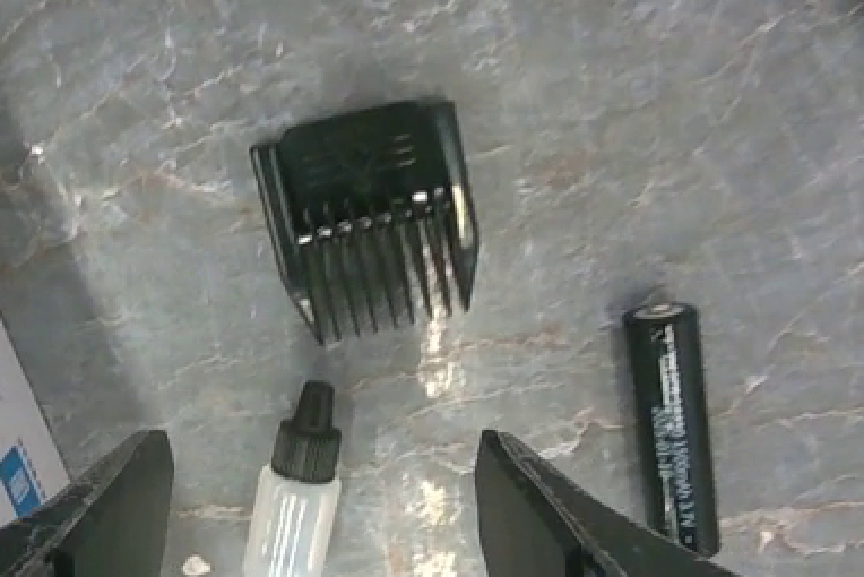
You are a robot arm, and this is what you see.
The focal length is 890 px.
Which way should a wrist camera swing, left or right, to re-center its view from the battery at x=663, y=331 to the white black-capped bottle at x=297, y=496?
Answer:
left
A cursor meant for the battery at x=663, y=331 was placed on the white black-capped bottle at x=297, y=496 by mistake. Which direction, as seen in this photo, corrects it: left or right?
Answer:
right
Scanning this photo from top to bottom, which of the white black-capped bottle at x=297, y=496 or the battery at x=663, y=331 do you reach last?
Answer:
the white black-capped bottle
